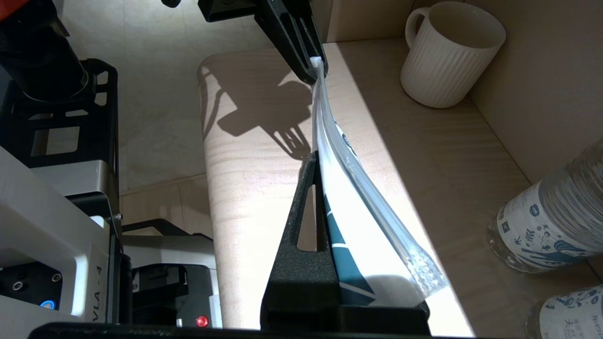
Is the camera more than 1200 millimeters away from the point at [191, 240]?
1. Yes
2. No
2

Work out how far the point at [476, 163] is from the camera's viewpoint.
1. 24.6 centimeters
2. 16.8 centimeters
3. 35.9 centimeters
3

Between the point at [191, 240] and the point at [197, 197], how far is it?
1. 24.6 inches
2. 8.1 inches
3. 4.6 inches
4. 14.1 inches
4

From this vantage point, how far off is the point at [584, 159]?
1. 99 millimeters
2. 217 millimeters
2

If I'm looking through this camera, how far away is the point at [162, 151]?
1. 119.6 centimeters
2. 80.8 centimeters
1

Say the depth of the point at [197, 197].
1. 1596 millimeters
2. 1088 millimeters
2

